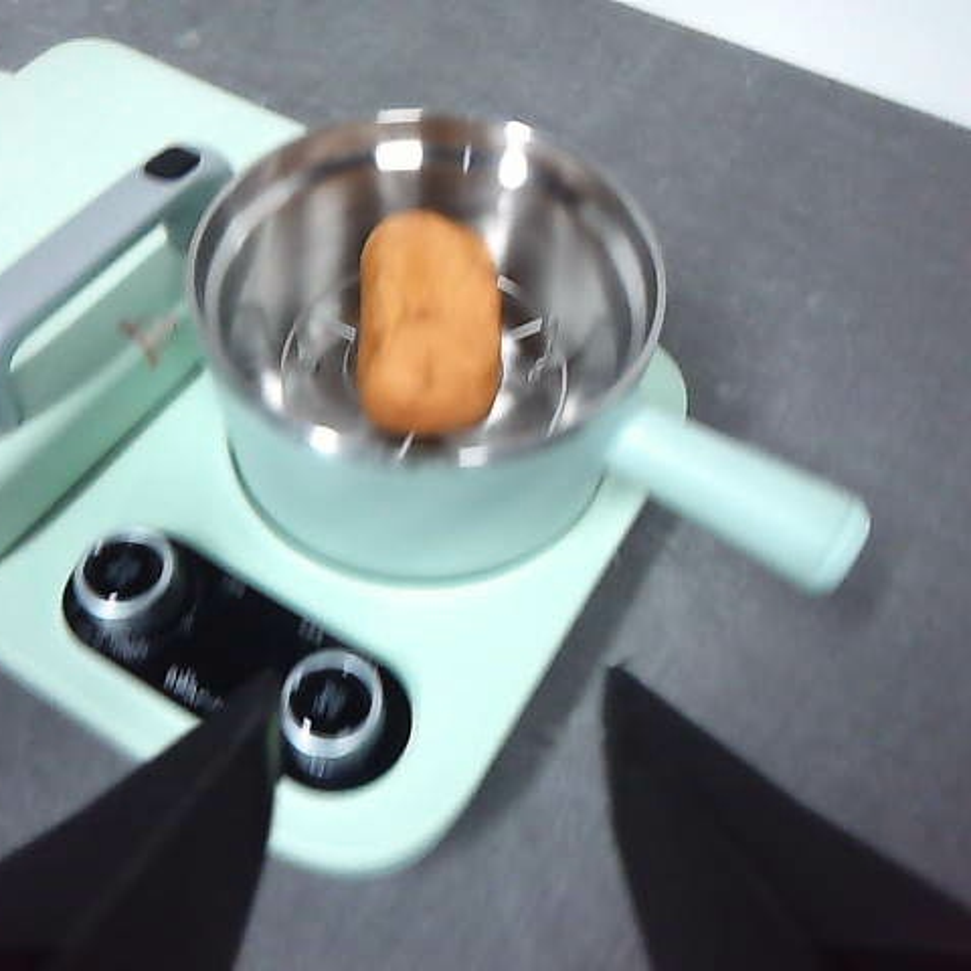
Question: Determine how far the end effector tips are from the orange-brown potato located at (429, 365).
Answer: About 179 millimeters.

